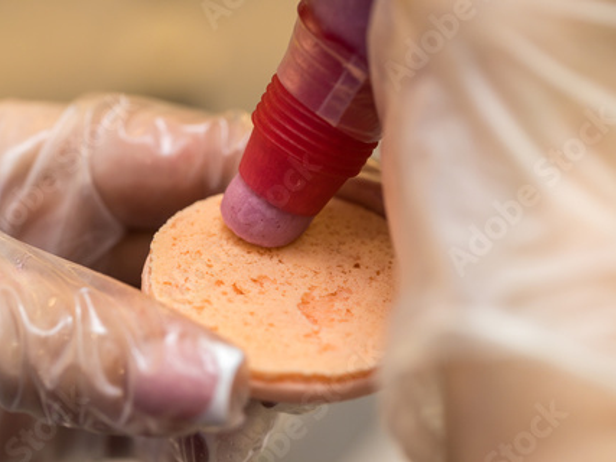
Point x=518, y=364 is it farther from camera than the macaron near x=284, y=296? Reply YES or NO.
Answer: NO.
Which has the lower depth value, point x=383, y=246 or point x=517, y=227?
Answer: point x=517, y=227
Depth of point x=69, y=413 from the viewer, in centimetres? Roughly is fine. Leave out the unit.
Answer: 16
Tell me the distance between point x=518, y=364 and the macaron near x=284, y=296. (in centimetres) Roughly is fine. Leave out the unit.
Answer: 4
Tell me the distance between point x=383, y=246 and point x=69, y=413. (in centimetres) Roughly is fine. Leave out the unit.
Answer: 6
